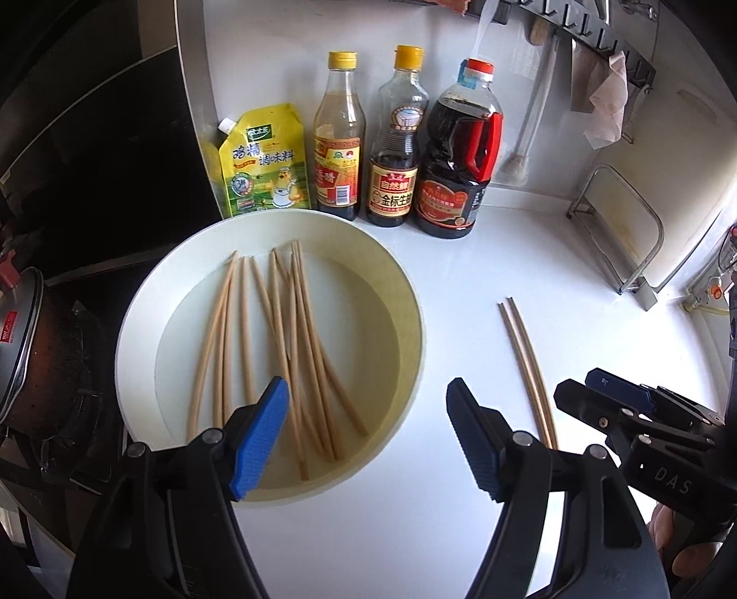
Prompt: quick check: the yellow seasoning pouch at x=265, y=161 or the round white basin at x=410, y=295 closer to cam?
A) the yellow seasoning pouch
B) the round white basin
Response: B

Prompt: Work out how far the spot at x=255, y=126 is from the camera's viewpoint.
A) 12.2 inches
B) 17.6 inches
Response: A

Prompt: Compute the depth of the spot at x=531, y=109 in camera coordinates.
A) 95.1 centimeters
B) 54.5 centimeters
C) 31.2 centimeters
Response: C

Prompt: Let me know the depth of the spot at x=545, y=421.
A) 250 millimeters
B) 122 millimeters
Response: A

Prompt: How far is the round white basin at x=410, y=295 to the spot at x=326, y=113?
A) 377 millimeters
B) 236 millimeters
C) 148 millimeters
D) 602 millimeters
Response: B

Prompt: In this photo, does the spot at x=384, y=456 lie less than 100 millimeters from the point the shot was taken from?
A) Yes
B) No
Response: B

